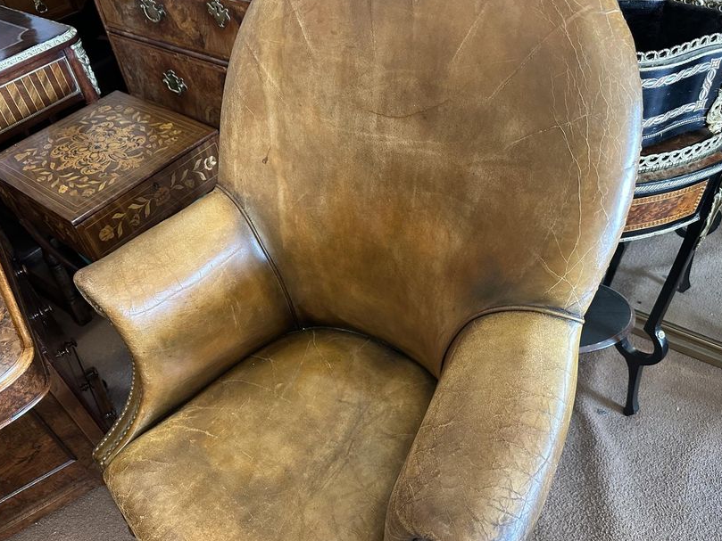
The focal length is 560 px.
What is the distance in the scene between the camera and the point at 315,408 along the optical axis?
98 cm

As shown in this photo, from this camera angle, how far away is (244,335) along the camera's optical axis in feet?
3.51

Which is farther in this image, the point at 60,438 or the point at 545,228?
the point at 60,438

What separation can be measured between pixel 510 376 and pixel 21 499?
50.8 inches

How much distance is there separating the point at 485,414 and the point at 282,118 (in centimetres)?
61

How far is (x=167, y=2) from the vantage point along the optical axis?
1.72m

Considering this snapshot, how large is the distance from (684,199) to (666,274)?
770 millimetres

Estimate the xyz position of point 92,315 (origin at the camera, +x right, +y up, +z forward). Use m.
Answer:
(-0.97, -0.16, 2.00)

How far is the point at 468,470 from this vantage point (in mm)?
623

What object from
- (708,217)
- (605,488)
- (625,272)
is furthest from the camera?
(625,272)

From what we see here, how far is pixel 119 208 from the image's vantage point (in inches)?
57.4

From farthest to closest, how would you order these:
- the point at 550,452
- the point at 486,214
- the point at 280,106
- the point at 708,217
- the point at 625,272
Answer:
the point at 625,272, the point at 708,217, the point at 280,106, the point at 486,214, the point at 550,452

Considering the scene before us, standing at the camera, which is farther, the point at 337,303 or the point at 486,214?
the point at 337,303

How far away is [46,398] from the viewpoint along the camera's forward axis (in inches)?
46.9

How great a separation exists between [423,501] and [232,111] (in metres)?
0.74

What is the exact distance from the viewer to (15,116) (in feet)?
5.71

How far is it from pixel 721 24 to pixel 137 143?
1420 millimetres

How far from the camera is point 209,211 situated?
1044 millimetres

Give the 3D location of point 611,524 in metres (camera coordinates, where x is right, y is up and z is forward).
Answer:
(0.60, -0.61, 1.34)

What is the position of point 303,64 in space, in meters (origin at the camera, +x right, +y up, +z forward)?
(-0.09, 0.34, 0.93)

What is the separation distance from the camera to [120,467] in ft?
3.05

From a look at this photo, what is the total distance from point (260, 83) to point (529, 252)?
1.79 feet

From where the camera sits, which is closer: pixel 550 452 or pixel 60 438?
pixel 550 452
